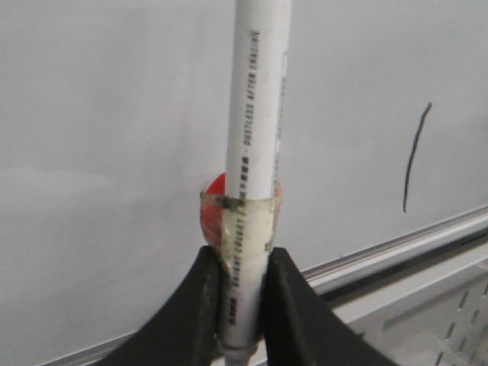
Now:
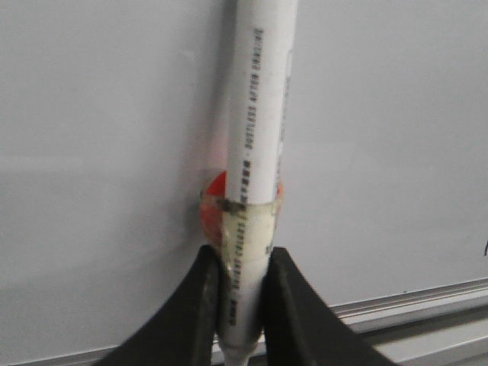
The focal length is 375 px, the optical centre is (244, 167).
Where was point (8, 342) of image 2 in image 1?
out of view
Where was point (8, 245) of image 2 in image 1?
out of view
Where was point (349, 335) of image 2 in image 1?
on the gripper
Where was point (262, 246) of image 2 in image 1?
moved
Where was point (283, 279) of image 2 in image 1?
on the gripper
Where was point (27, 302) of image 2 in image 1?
out of view
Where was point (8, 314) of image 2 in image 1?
out of view
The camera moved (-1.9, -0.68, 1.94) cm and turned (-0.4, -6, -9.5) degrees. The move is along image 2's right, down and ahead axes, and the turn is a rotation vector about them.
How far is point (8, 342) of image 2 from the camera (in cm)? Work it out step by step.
In image 1: out of view, so can't triangulate
Depth ≈ 13.3 cm
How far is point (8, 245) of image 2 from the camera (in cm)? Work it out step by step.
In image 1: out of view, so can't triangulate
Depth ≈ 11.6 cm
